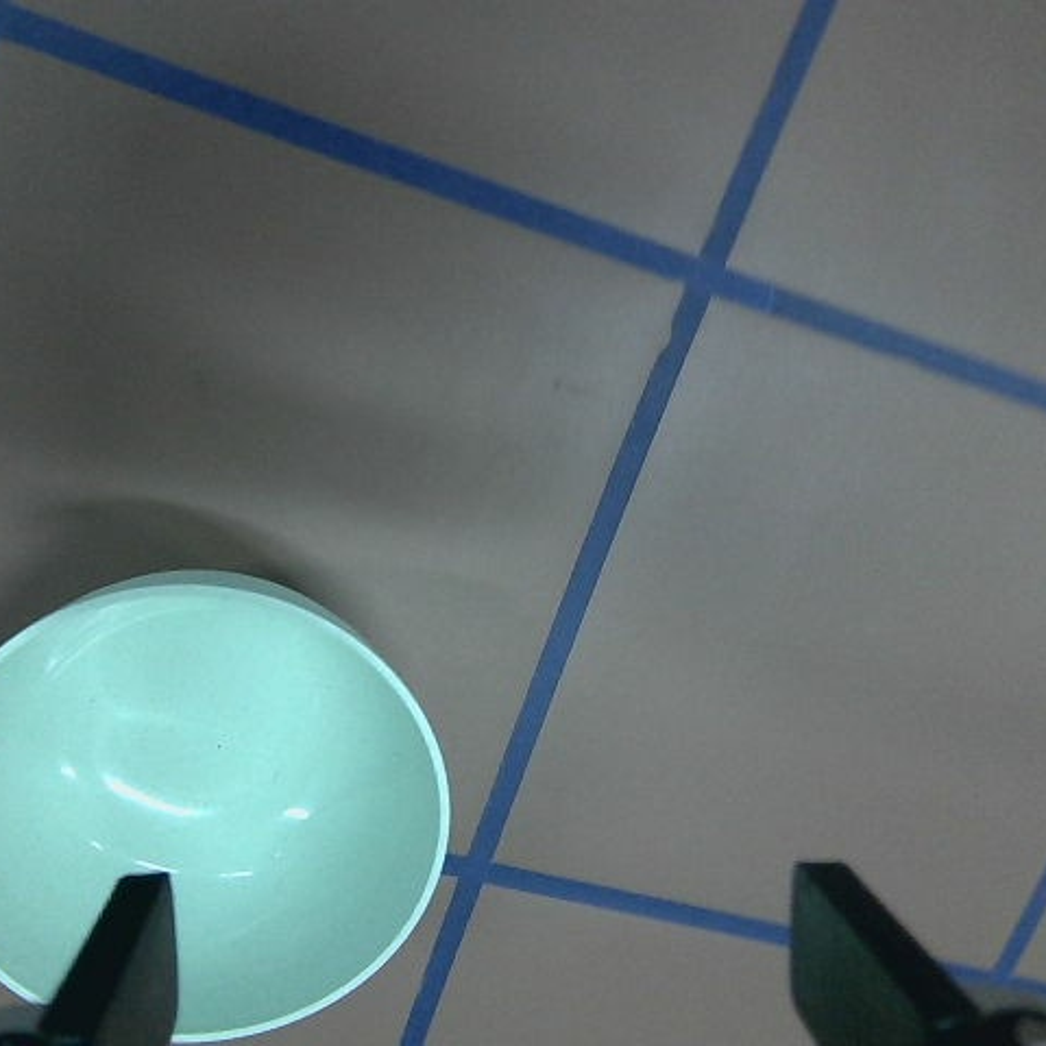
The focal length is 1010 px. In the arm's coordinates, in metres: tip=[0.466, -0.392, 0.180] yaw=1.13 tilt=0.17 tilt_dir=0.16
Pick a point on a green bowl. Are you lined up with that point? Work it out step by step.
Green bowl: pixel (197, 728)
Spot straight below the gripper: (385, 562)
Gap right in the picture ≈ -0.065 m
Gap up in the picture ≈ -0.053 m
Picture right, in the arm's axes = (cos(yaw), sin(yaw)) = (cos(1.13), sin(1.13)) = (0.427, 0.904)
Picture up, in the arm's axes = (-sin(yaw), cos(yaw)) = (-0.904, 0.427)
Move = gap right × picture right + gap up × picture up = -0.065 × (0.427, 0.904) + (-0.053) × (-0.904, 0.427) = (0.020, -0.081) m
Target = tip + move = (0.466, -0.392) + (0.020, -0.081) = (0.486, -0.473) m
Length of the move = √(0.020² + (-0.081)²) = 0.083 m
Lined up (within 0.02 m)? 0.083 ≥ 0.02, so no
